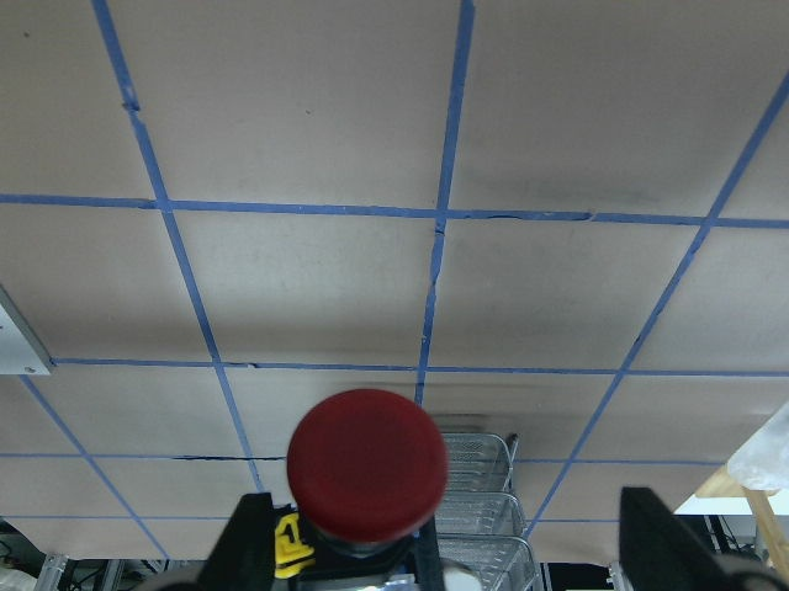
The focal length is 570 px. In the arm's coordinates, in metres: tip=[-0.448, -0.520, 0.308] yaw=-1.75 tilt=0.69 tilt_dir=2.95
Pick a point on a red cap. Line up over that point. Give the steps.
Red cap: pixel (367, 464)
Spot straight below the gripper: (417, 37)
Offset right in the picture ≈ -0.018 m
Offset up in the picture ≈ 0.032 m (as if seen from straight overhead; perspective puts the point's pixel below the landing spot)
Picture right, in the arm's axes = (cos(yaw), sin(yaw)) = (cos(-1.75), sin(-1.75)) = (-0.178, -0.984)
Picture up, in the arm's axes = (-sin(yaw), cos(yaw)) = (0.984, -0.178)
Move = offset right × picture right + offset up × picture up = -0.018 × (-0.178, -0.984) + 0.032 × (0.984, -0.178) = (0.035, 0.012) m
Goal = tip + move = (-0.448, -0.520) + (0.035, 0.012) = (-0.413, -0.508) m
Distance to move = √(0.035² + 0.012²) = 0.037 m
Lined up before moving (within 0.02 m)? 0.037 ≥ 0.02, so no
